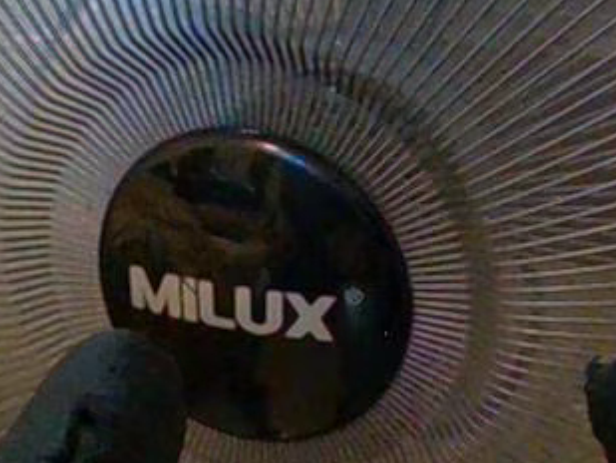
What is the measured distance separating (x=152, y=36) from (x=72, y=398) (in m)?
0.121

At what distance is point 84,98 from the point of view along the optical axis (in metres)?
0.195

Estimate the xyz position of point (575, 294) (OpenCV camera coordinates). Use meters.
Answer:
(0.057, 0.013, 0.170)

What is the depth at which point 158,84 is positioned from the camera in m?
0.185

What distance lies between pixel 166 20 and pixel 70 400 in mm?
120

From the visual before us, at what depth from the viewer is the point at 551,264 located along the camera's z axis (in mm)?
169

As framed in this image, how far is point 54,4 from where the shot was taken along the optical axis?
0.619 ft

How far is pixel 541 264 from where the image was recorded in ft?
0.556

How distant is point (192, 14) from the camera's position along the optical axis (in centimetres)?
17.7

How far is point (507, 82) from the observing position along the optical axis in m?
0.157

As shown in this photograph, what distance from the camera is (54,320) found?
0.709ft

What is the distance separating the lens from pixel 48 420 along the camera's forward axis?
7.3cm

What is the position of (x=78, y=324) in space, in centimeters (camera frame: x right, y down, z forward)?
(-5.9, 2.4, 21.0)

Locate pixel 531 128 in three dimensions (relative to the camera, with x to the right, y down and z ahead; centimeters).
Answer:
(4.4, -2.0, 15.9)
